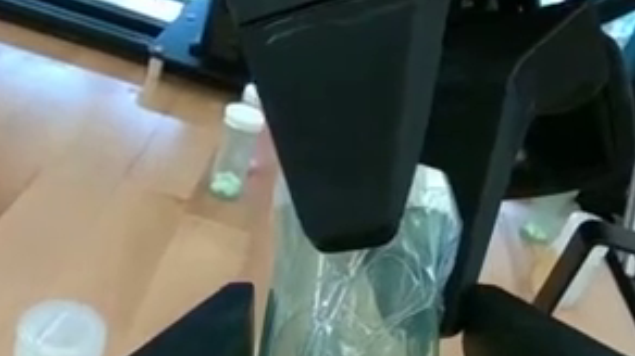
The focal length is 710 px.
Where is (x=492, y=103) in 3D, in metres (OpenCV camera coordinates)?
(0.033, -0.014, 0.133)

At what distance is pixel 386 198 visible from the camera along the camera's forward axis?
0.09m

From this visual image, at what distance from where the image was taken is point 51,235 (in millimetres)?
399

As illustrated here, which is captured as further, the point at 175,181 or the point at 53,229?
the point at 175,181

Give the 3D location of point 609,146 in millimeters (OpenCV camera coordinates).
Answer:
(76, -8, 186)

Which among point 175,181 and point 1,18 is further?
point 1,18

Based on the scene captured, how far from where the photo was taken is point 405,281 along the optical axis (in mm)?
96

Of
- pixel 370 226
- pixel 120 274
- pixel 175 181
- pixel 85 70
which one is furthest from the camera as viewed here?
pixel 85 70

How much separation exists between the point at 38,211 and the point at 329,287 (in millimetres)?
361

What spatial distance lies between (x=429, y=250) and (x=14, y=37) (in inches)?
23.36

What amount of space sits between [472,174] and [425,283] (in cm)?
3.3

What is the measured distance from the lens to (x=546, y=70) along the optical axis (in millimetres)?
147

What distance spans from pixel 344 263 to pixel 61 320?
20.0cm

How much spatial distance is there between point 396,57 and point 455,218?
2.7 centimetres

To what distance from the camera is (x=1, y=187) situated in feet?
1.39

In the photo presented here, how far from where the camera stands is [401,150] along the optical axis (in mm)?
93

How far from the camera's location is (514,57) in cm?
14.0

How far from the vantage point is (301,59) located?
99 mm

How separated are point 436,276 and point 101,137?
44.4 cm

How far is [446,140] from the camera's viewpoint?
131mm

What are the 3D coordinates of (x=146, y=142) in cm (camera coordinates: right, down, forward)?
(-12.8, -2.6, 52.3)

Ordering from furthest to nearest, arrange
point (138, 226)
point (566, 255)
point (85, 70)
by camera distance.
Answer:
point (85, 70) → point (138, 226) → point (566, 255)

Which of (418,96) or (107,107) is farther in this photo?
(107,107)
